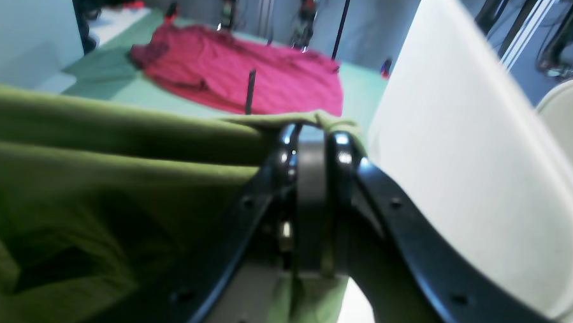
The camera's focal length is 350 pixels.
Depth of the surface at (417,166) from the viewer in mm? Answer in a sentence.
In this image, the depth of the surface at (417,166) is roughly 622 millimeters.

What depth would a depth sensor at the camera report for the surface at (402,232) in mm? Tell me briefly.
The depth of the surface at (402,232) is 69 millimeters.

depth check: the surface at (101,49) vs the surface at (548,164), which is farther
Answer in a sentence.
As for the surface at (101,49) and the surface at (548,164), the farther away is the surface at (101,49).

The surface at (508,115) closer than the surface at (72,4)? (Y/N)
Y

